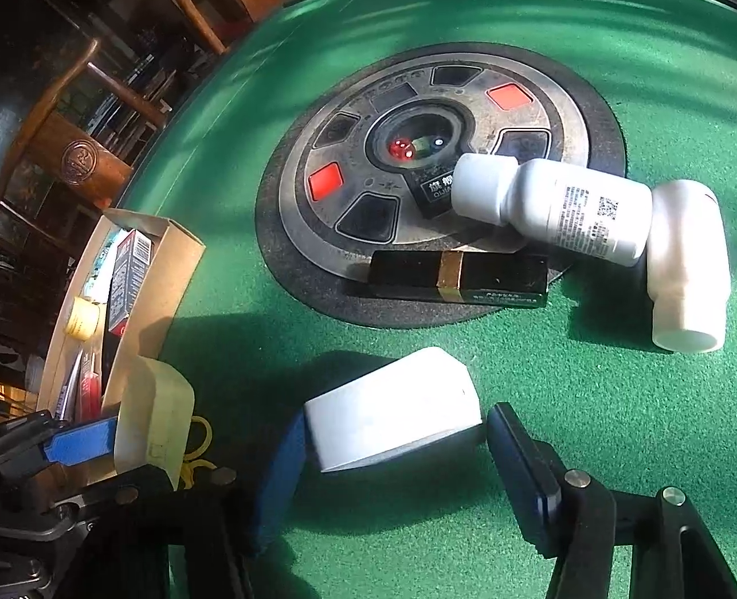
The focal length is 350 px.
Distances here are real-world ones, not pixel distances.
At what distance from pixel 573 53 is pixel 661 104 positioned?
0.076m

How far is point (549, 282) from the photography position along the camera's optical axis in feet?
0.431

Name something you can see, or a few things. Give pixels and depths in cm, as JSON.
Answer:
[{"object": "green felt table", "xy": [604, 408], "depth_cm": 10.5}, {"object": "white charger block", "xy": [398, 414], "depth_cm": 9.5}]

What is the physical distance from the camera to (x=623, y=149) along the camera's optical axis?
5.30 inches

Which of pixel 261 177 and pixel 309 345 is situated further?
pixel 261 177

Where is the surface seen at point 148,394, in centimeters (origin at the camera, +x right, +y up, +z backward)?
(-8.6, -3.5, -11.4)

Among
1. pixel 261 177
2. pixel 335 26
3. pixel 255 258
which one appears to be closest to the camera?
pixel 255 258

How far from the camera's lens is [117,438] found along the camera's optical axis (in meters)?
0.124

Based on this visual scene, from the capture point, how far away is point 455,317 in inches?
5.61

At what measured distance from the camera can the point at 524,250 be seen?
14.0 cm

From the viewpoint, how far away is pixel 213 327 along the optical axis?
0.204m

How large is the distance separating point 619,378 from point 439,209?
4.39 inches

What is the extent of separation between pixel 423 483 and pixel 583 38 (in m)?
0.312

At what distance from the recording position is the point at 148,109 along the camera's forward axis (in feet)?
1.982

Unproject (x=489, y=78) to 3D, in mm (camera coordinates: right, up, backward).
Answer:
(75, 146, -188)

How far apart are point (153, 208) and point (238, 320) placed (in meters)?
0.226

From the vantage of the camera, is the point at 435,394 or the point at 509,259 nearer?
the point at 435,394

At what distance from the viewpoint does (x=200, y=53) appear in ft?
4.632
